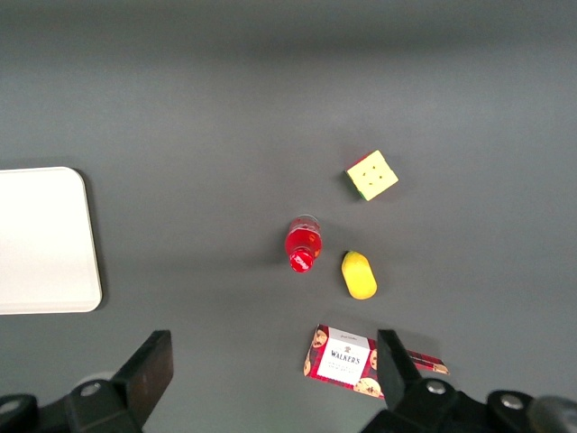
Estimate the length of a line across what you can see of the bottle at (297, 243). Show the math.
True size ≈ 5.3 cm
Edge pixels: (285, 243), (321, 243)
Apparent size = 321 - 285 = 36 px
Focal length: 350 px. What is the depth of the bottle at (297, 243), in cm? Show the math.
Distance from the camera = focal length · true size / apparent size = 350 · 5.3 / 36 = 51.5 cm
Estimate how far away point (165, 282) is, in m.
0.63
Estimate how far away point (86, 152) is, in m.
0.60
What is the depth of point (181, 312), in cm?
64.0
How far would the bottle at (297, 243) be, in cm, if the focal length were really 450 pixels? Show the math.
Distance from the camera = focal length · true size / apparent size = 450 · 5.3 / 36 = 66.2 cm
